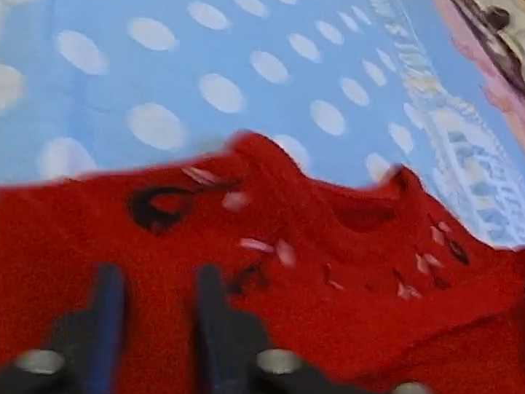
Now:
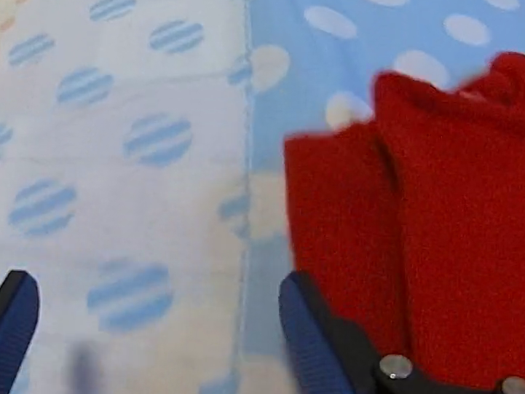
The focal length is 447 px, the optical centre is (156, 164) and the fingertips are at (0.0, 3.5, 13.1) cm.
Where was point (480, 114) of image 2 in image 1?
[201, 199]
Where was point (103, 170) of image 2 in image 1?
out of view
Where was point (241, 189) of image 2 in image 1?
out of view
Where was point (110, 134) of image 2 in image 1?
out of view
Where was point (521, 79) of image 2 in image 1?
[258, 164]
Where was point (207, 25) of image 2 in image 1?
out of view
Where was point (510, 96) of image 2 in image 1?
[241, 180]
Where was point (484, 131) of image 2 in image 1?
[201, 216]
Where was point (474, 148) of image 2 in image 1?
[183, 230]
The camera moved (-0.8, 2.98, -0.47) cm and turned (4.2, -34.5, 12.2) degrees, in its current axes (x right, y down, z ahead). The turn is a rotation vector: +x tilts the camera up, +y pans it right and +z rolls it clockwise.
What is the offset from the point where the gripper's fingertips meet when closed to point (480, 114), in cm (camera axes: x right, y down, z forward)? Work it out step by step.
Same point in image 1: (201, 199)
Lens distortion: too large to triangulate
Depth by eye ~ 14.6 cm
Right of the camera ~ 13.2 cm
Down from the camera ~ -2.0 cm
Offset = (right, down, depth) - fingertips = (13.2, -2.0, 14.6) - (0.0, 3.5, 13.1) = (13.2, -5.5, 1.5) cm
Between the fingers? no
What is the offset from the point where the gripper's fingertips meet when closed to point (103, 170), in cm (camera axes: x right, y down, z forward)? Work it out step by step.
Same point in image 1: out of view, so can't triangulate
Depth by eye ~ 18.7 cm
Right of the camera = (x - centre x) * depth / focal length = (103 - 156) * 18.7 / 447 = -2.2 cm
Down from the camera = (y - centre y) * depth / focal length = (170 - 164) * 18.7 / 447 = 0.3 cm
Offset = (right, down, depth) - fingertips = (-2.2, 0.3, 18.7) - (0.0, 3.5, 13.1) = (-2.2, -3.2, 5.6) cm
Between the fingers? no
